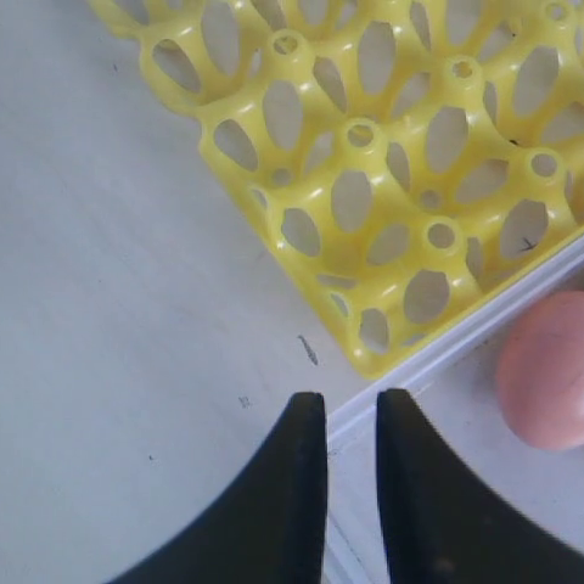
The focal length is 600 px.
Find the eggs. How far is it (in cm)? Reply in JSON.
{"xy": [563, 368], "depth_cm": 20.4}
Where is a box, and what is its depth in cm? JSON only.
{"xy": [509, 302], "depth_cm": 23.9}
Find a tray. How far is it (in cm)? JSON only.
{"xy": [320, 158], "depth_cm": 25.6}
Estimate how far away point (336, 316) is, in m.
0.216
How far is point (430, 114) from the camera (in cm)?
24.7
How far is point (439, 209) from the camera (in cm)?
26.4
